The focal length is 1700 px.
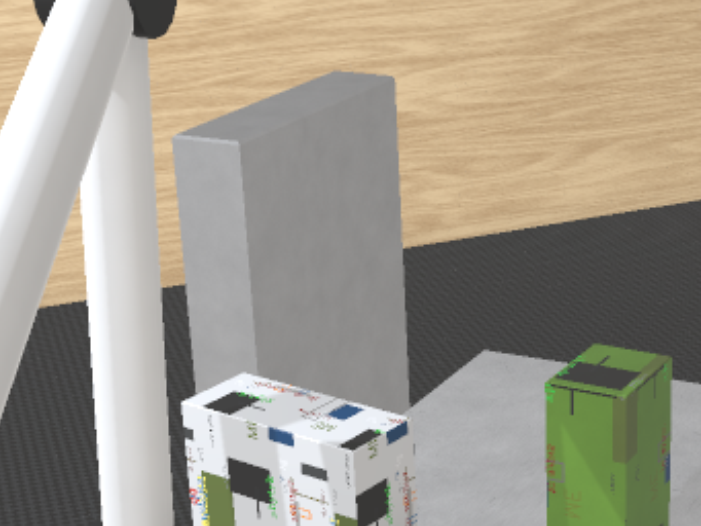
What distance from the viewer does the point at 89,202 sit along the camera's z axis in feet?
3.376

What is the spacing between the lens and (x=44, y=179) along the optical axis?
83.7 cm

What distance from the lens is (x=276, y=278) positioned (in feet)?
7.766

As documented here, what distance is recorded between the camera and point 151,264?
104.2cm
